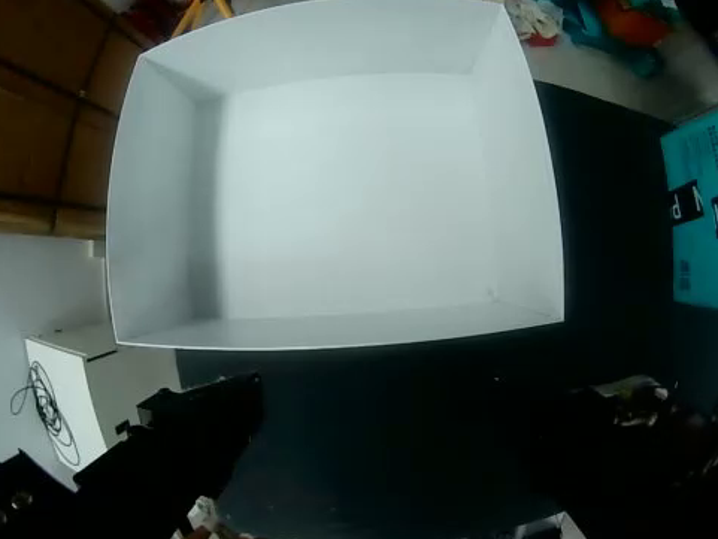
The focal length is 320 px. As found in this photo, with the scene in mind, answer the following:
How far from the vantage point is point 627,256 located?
1.069 ft

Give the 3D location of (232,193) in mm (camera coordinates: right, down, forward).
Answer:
(-153, -90, 349)

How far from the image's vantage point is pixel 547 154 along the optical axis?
19.6 centimetres

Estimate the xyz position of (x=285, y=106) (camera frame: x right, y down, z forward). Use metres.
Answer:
(-0.092, -0.199, 0.344)

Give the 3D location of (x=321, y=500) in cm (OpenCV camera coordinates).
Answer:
(-5.6, 32.5, 35.4)

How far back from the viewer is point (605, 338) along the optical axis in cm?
33.0

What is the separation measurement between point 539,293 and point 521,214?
7.4 centimetres

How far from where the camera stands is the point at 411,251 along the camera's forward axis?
34.1cm

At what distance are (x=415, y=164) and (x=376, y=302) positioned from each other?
160mm

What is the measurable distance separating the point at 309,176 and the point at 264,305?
0.155 m

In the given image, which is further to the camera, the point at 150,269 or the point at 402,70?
the point at 402,70

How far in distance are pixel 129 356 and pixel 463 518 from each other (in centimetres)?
94.9

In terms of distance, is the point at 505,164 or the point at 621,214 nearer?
the point at 505,164

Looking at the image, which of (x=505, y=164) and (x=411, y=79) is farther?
(x=411, y=79)

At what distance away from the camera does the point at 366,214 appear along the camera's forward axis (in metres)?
0.342

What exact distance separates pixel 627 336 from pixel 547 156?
33.8cm

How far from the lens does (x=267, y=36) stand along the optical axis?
0.801ft

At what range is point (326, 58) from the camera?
0.979 ft

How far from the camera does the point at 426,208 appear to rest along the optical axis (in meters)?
0.339

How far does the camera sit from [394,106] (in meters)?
0.337

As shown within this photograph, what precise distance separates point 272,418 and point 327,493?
0.137m
